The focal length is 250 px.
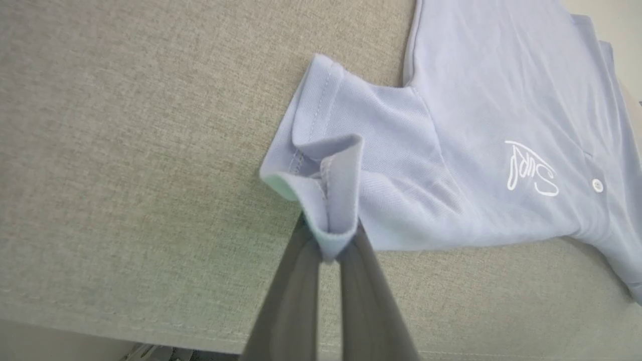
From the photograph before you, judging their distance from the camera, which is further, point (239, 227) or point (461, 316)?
point (461, 316)

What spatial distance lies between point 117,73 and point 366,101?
0.132 metres

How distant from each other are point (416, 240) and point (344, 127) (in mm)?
82

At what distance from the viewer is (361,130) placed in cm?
14.9

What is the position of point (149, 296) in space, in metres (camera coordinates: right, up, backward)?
(-0.085, -0.062, -0.118)

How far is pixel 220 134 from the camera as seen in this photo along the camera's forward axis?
5.15 inches

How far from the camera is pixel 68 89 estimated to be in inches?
4.32

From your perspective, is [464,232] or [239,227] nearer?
[239,227]

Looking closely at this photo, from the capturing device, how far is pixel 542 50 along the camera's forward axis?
0.806ft

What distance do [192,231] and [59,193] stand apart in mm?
61

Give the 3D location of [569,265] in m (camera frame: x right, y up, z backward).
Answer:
(0.251, -0.096, -0.234)

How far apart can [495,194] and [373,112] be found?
0.121 metres

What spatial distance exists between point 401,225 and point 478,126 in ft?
0.369

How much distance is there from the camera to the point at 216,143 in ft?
0.426

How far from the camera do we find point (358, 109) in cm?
14.8

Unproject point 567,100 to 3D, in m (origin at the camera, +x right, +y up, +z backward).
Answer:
(0.262, 0.075, -0.248)

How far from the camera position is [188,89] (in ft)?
0.417

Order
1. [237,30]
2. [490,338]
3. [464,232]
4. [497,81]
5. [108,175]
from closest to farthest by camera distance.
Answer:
[108,175] → [237,30] → [464,232] → [490,338] → [497,81]

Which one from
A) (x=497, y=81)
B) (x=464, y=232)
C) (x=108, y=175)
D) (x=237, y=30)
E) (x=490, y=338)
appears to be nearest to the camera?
(x=108, y=175)

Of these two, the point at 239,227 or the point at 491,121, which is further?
the point at 491,121

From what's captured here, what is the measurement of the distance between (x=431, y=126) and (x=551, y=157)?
5.82 inches

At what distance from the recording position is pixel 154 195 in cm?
11.9

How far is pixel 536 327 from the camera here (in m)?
0.202
